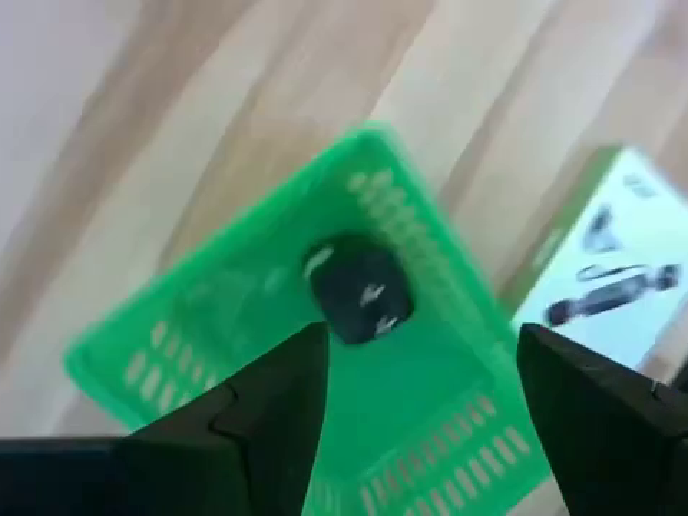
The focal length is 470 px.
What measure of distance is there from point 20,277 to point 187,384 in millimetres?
81

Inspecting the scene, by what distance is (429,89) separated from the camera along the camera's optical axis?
0.701 feet

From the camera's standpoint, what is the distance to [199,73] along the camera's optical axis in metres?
0.192

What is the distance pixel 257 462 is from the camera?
6.3cm

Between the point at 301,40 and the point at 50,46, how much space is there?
0.303ft

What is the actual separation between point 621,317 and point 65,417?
266 mm

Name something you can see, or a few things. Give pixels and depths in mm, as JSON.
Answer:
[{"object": "green bin", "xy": [208, 330], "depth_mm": 205}]

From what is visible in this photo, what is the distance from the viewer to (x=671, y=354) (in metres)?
0.258

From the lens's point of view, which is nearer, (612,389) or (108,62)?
(612,389)

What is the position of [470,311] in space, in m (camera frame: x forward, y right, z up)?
(0.195, 0.055, -0.023)

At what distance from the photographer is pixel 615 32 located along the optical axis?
22.8 centimetres

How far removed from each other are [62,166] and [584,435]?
199 millimetres

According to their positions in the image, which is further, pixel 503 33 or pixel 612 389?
pixel 503 33

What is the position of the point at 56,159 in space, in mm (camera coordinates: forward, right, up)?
(188, -110, 38)

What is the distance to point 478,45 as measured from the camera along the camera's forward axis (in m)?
0.214

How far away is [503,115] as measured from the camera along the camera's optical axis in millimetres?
225

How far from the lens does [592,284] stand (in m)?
0.216
